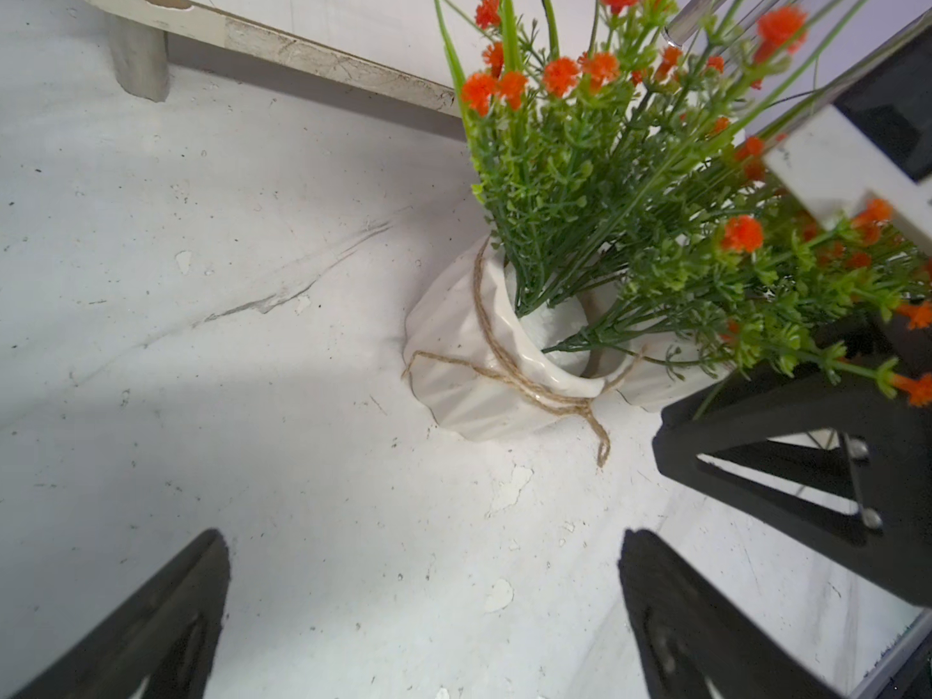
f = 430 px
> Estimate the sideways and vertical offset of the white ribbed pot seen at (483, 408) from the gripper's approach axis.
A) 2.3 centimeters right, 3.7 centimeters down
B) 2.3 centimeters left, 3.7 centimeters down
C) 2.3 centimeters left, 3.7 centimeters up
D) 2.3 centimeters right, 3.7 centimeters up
A
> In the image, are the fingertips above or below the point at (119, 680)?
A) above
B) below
A
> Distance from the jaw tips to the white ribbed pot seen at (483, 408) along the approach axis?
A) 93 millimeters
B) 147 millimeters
A
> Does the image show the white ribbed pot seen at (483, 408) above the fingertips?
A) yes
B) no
A
